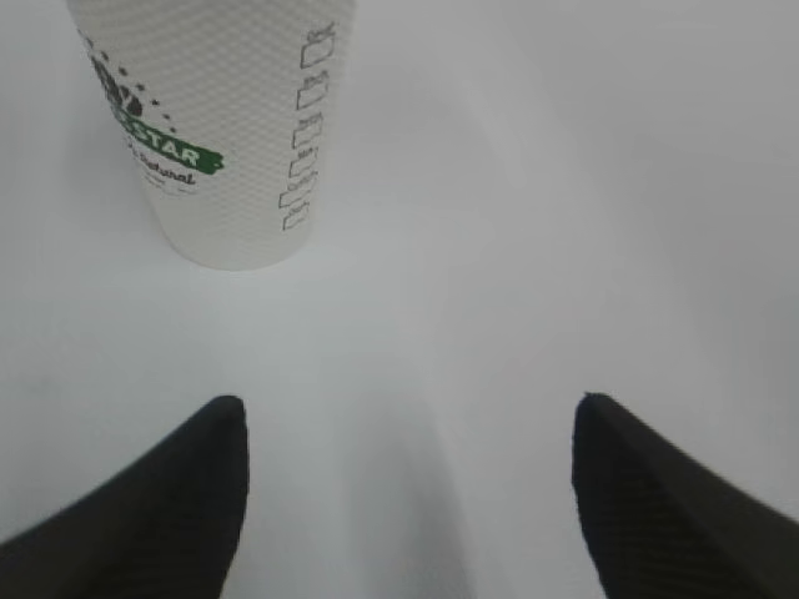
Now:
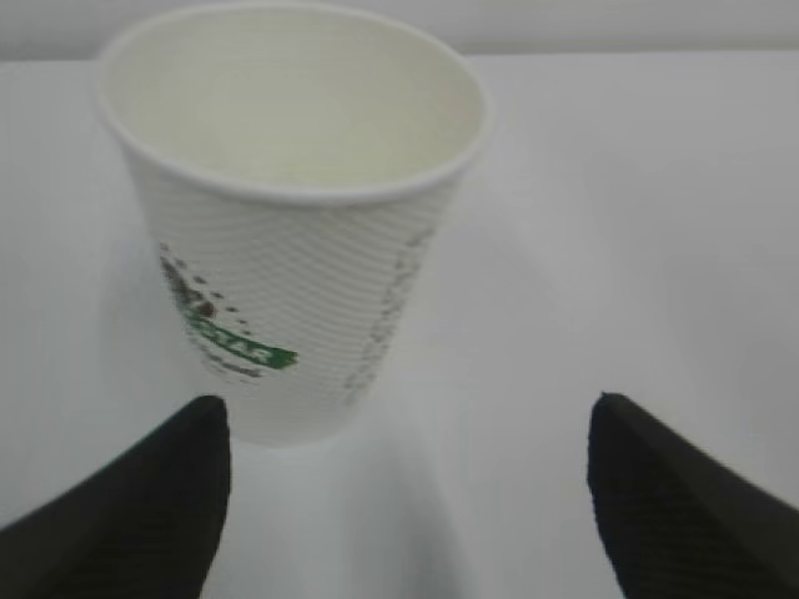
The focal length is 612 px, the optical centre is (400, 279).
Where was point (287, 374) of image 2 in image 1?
[218, 181]
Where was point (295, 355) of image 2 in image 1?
[220, 157]
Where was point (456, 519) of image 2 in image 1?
[380, 325]
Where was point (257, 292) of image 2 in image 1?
[174, 81]
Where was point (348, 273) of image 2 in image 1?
[255, 63]
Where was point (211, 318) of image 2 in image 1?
[141, 117]
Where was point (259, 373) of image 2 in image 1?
[192, 179]
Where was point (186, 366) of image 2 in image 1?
[140, 199]
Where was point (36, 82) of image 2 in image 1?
out of view
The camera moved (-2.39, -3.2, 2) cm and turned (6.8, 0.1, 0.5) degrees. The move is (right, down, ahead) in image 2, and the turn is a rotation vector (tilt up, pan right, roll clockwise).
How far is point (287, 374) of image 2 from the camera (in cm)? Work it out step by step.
Match in image 1: (218, 181)
Lens distortion: small
Without the rotation = (218, 181) rotated by (-6.8, -0.1, -0.5) degrees = (218, 256)
Shift in y = 256 - 374 = -118 px
Pixels from centre = 256 - 279 = -23 px
Depth = (focal length × move down - pixels from centre × move ahead) / shift = (612 × (-3.2) - (-23) × 2) / (-118) = (-1958.4 - (-46)) / (-118) = -1912.4 / (-118) = 16.2 cm
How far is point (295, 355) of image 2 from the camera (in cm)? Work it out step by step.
Match in image 1: (220, 157)
Lens distortion: small
Without the rotation = (220, 157) rotated by (-6.8, -0.1, -0.5) degrees = (221, 233)
Shift in y = 233 - 355 = -122 px
Pixels from centre = 233 - 279 = -46 px
Depth = (focal length × move down - pixels from centre × move ahead) / shift = (612 × (-3.2) - (-46) × 2) / (-122) = (-1958.4 - (-92)) / (-122) = -1866.4 / (-122) = 15.3 cm
